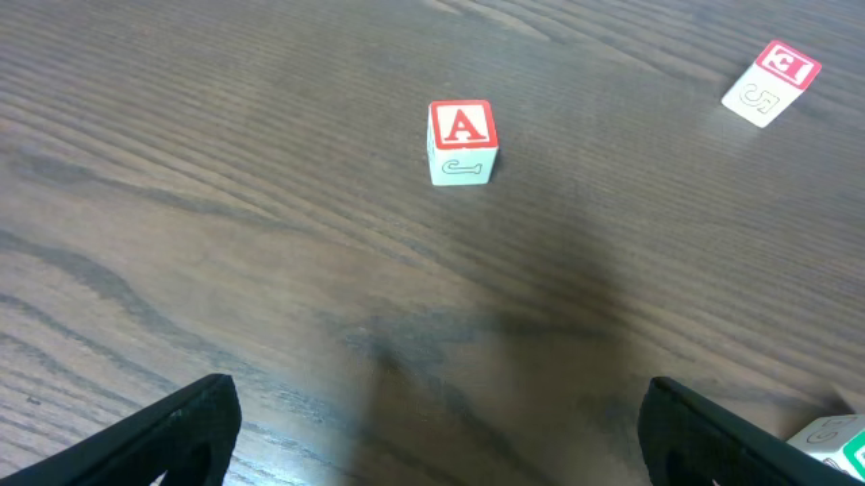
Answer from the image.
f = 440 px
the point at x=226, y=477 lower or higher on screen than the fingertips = lower
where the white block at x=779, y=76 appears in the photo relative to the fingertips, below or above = above
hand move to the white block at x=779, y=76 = 18.8 centimeters to the right, 5.0 centimeters up, 18.4 centimeters forward
